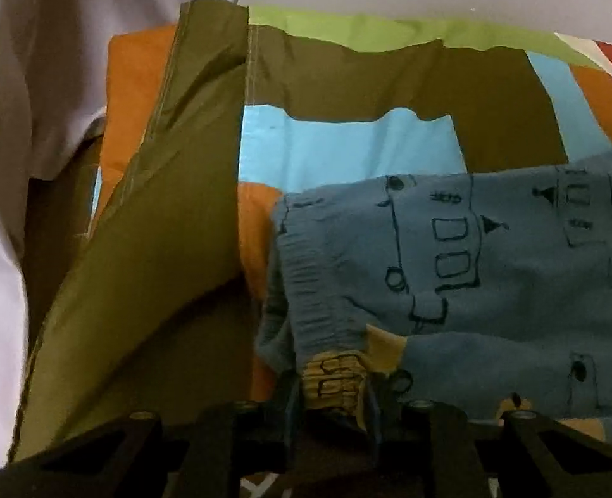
Distance, pixel (284, 97) to the point near (364, 29)?
=> The direct distance between pixel (284, 97) and the point near (364, 29) works out to 92 mm.
how far away is pixel (302, 220) from the camera in this shot
=> The range from the camera to pixel (302, 220) is 205 mm.
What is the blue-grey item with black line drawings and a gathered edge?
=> A piece of printed clothing
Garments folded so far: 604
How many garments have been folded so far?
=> So far, 604 garments have been folded.
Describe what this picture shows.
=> A black gripper is at a blue-grey printed garment with a gathered edge, which lies on colourful patchwork-patterned fabric.
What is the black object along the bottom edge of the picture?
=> A gripper
